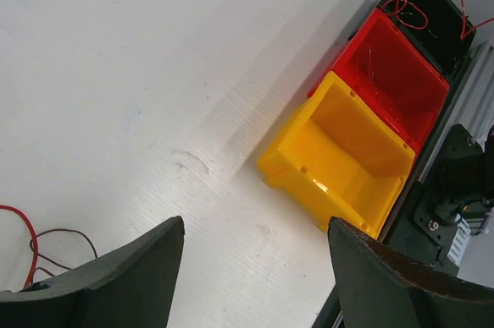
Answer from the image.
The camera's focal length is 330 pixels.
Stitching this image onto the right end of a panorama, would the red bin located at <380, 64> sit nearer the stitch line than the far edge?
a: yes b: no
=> b
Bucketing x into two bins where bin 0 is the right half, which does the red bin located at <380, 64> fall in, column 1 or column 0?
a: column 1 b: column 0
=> b
